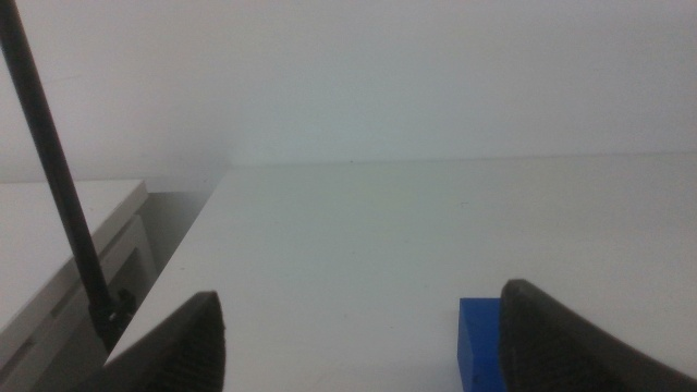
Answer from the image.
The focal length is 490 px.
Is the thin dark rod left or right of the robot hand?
Left, that's it.
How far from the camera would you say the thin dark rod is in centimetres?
Approximately 36.9 centimeters.
